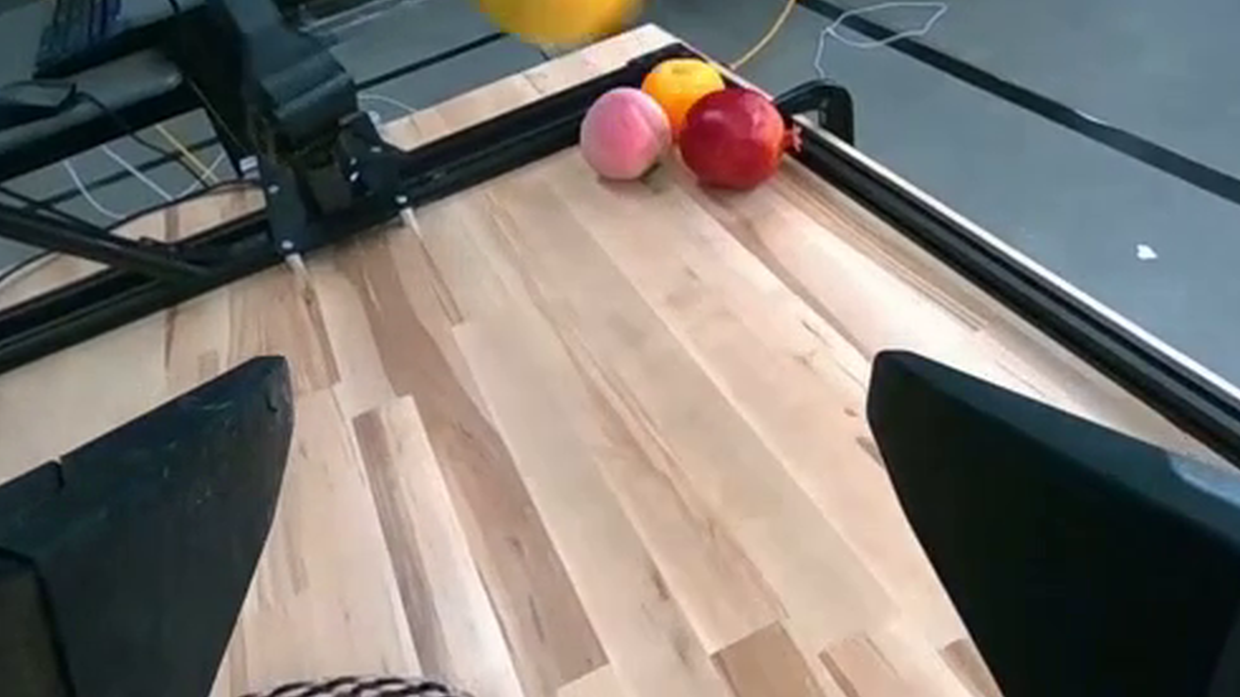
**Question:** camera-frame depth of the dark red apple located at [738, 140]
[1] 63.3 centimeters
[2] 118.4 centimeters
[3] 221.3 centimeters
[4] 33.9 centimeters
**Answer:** 1

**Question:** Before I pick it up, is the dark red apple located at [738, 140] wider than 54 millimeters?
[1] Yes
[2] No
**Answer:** 1

